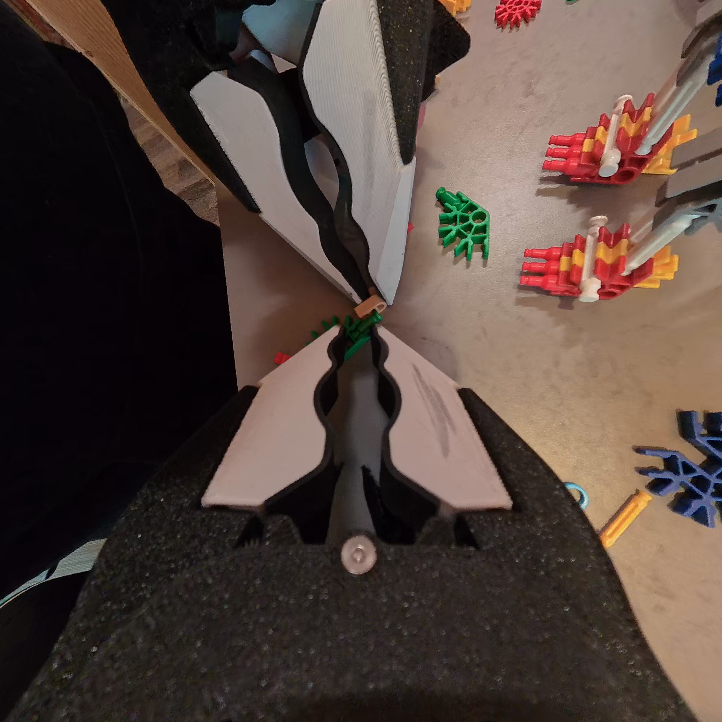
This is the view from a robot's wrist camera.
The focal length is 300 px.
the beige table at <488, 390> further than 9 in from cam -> no
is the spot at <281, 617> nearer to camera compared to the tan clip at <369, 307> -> yes
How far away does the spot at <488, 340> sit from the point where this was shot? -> roughly 5.4 in
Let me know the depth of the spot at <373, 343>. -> roughly 5.5 in
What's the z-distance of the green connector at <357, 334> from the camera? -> roughly 6.2 in
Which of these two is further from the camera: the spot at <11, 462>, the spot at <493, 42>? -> the spot at <493, 42>
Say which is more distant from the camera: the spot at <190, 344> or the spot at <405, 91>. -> the spot at <190, 344>
